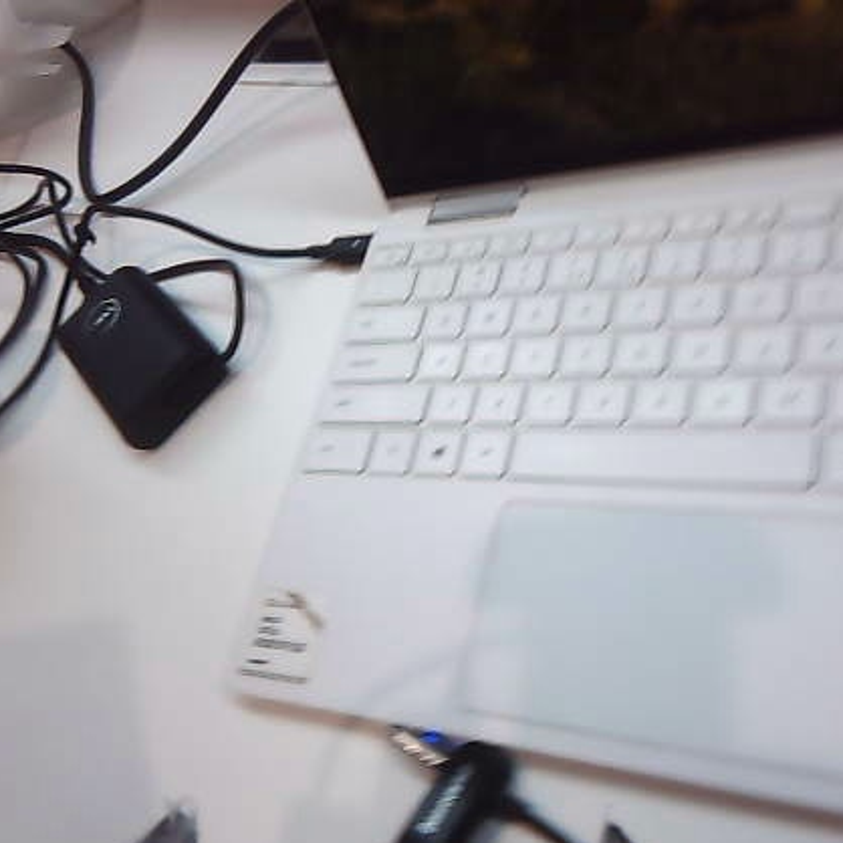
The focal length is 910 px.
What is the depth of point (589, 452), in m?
0.289
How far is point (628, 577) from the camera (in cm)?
26.4
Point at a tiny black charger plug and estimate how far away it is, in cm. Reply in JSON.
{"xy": [470, 787], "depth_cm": 25.2}
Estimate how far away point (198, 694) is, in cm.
32.8
